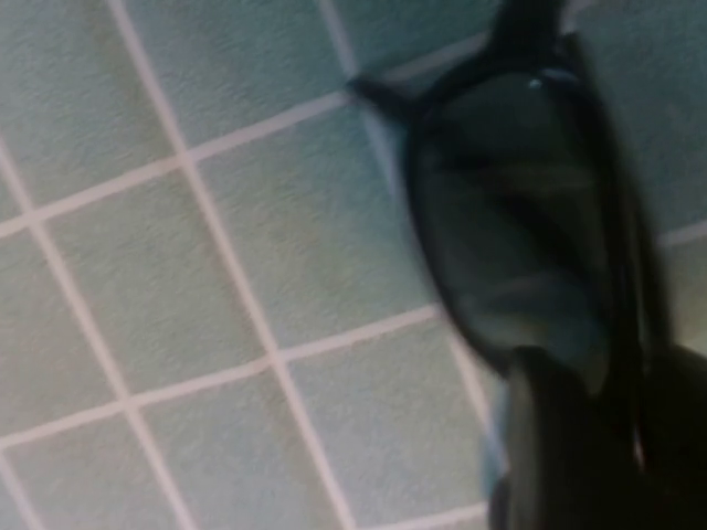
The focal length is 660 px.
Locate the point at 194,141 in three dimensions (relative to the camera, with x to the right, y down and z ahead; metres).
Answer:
(-0.032, -0.028, 0.144)

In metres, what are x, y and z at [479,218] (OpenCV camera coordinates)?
(0.026, -0.011, 0.129)

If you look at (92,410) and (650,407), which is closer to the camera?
(650,407)

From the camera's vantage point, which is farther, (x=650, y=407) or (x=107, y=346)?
(x=107, y=346)

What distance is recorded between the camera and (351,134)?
5.47 inches

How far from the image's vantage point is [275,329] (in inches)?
5.99

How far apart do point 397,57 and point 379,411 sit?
78 millimetres

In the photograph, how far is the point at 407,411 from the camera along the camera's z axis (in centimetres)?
15.3

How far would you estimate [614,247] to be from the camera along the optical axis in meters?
0.13

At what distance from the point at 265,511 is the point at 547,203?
10.0cm

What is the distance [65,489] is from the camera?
0.561 feet

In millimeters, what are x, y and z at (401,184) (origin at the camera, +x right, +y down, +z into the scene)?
(12, -18, 140)

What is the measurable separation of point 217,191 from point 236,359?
1.55 inches

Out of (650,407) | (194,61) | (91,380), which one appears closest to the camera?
(650,407)

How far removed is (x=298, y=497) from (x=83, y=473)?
0.06 m

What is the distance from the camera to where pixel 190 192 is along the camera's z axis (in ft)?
0.48

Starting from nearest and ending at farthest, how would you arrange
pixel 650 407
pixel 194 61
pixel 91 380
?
1. pixel 650 407
2. pixel 194 61
3. pixel 91 380

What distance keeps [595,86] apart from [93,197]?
0.11 metres

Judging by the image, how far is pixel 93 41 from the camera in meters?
0.14

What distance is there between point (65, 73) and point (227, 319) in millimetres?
64

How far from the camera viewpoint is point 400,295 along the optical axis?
0.480 ft

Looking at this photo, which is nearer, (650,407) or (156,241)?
(650,407)

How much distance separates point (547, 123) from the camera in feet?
0.41
